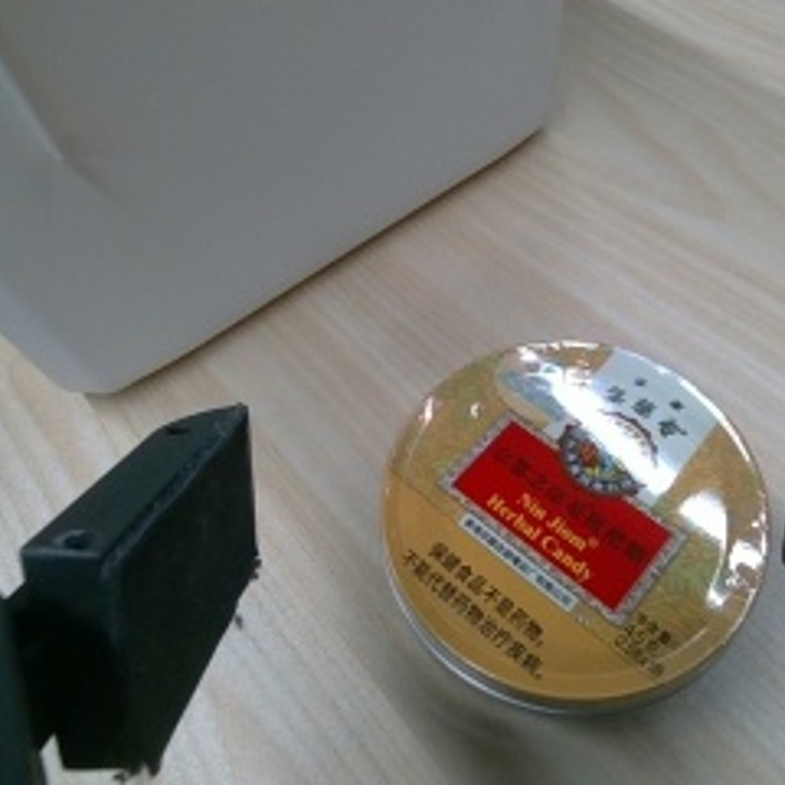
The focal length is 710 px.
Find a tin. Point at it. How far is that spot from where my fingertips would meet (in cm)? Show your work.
Where the fingertips would meet: at (505, 446), depth ≈ 11.2 cm
Tin: at (580, 515), depth ≈ 12.5 cm
Ahead = object depth - fingertip depth = 12.5 - 11.2 = 1.3 cm
Right of the fingertips ≈ 1.4 cm
Down from the fingertips ≈ 1.3 cm
Distance = sqrt(ahead^2 + right^2 + down^2) = sqrt(1.3^2 + 1.4^2 + 1.3^2) = 2.3 cm
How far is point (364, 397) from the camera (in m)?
0.170
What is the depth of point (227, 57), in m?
0.129
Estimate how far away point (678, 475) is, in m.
0.128
